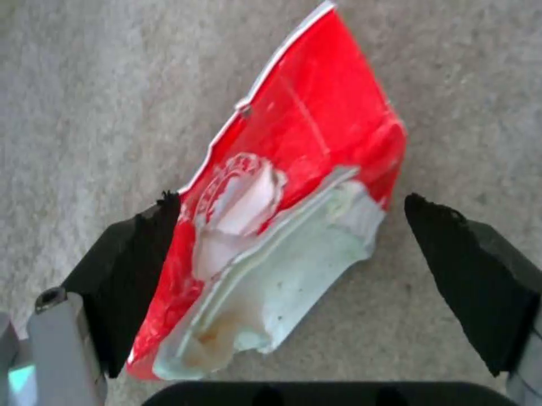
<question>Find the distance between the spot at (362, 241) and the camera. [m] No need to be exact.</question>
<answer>0.13</answer>
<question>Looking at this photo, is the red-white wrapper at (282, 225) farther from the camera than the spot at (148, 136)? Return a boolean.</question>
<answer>False</answer>
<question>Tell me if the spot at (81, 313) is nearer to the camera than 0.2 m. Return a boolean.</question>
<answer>True</answer>
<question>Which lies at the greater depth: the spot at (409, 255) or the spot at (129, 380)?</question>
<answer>spot at (129, 380)</answer>
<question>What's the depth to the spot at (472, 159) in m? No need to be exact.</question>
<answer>0.13</answer>
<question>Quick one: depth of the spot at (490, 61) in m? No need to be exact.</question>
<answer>0.13</answer>
